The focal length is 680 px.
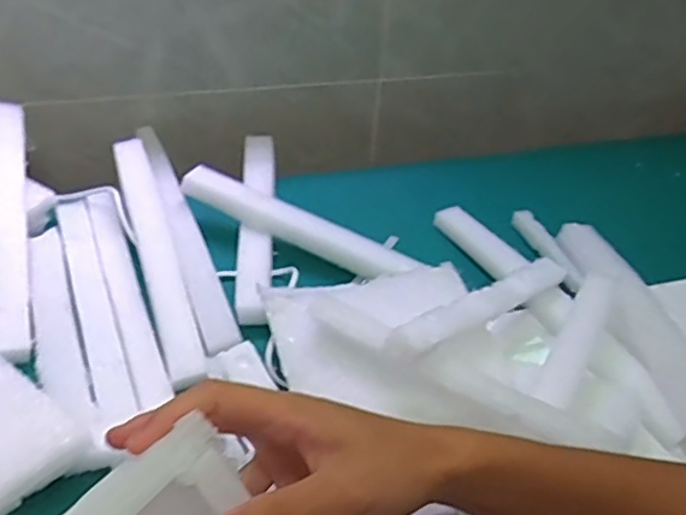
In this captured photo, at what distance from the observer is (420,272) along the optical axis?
623 mm

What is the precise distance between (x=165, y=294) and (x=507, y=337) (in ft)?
1.072

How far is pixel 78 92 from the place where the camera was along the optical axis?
846 mm

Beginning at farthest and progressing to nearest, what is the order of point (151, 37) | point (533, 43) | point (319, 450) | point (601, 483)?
point (533, 43)
point (151, 37)
point (601, 483)
point (319, 450)

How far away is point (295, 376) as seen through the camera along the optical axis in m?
0.524

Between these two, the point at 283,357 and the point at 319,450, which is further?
the point at 283,357

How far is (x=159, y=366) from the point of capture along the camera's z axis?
560mm

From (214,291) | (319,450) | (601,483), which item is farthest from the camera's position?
(214,291)

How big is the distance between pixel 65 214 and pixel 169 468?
488mm

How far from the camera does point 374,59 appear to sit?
923mm

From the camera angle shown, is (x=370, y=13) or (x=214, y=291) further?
(x=370, y=13)

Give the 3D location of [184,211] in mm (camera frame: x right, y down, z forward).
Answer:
(-162, -48, 698)

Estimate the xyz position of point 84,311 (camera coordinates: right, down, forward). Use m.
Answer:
(-0.230, 0.048, 0.606)

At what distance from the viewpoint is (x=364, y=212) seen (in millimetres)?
839

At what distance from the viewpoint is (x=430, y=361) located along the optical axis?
0.486 m

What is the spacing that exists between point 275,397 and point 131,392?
0.257 meters

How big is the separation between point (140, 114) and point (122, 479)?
0.632m

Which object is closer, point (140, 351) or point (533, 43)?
point (140, 351)

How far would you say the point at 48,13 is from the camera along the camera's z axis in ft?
2.535

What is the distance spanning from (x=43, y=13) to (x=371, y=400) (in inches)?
23.07

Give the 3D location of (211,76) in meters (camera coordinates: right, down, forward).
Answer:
(-0.172, -0.236, 0.888)

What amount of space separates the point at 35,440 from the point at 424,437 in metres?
0.281

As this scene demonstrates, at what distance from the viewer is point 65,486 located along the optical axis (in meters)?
0.485
